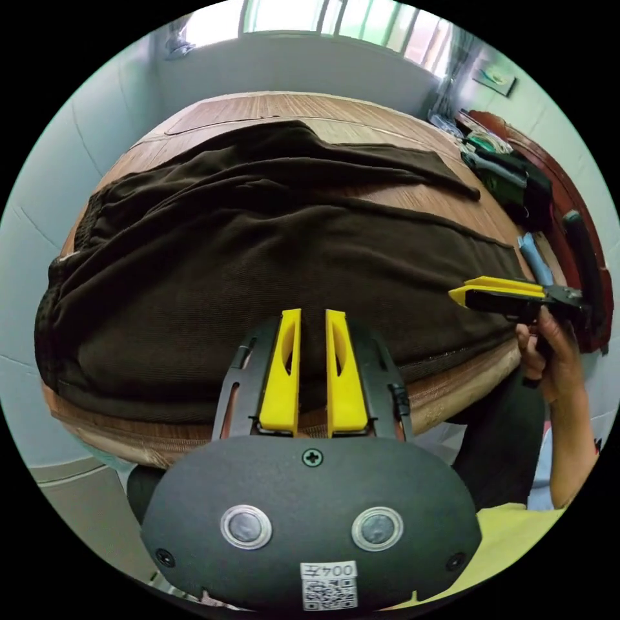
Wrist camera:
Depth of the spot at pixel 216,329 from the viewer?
14 centimeters.

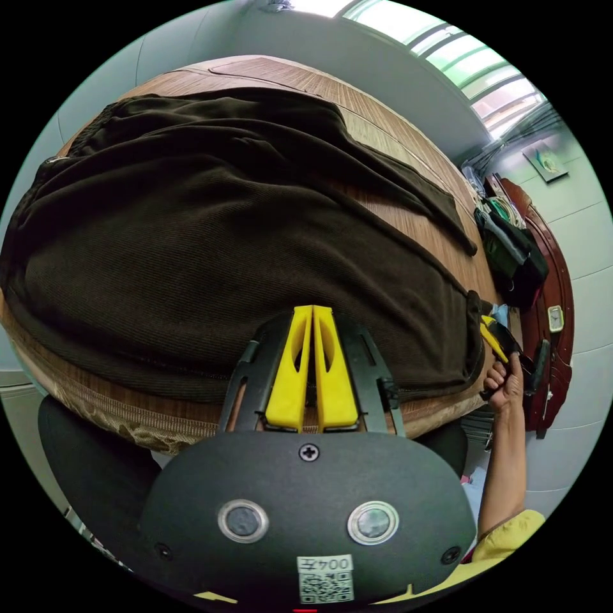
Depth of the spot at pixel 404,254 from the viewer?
23 centimeters.

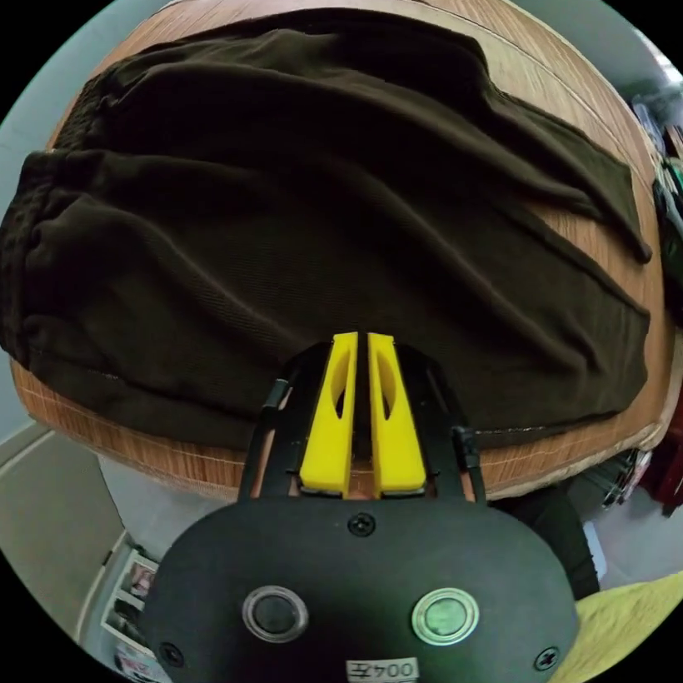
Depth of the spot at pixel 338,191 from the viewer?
14 centimeters.

